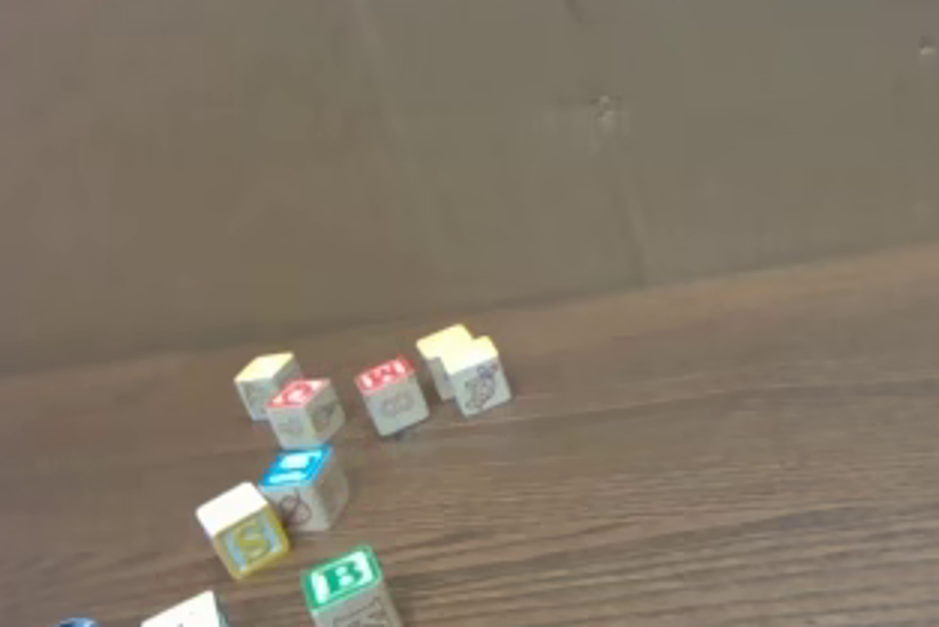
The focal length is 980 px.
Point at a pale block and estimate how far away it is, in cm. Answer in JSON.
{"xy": [304, 412], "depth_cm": 55.7}
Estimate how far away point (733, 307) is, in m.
0.589
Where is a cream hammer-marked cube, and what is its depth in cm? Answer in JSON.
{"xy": [238, 517], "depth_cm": 46.0}
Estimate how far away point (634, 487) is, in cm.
45.0
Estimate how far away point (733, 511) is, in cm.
41.5
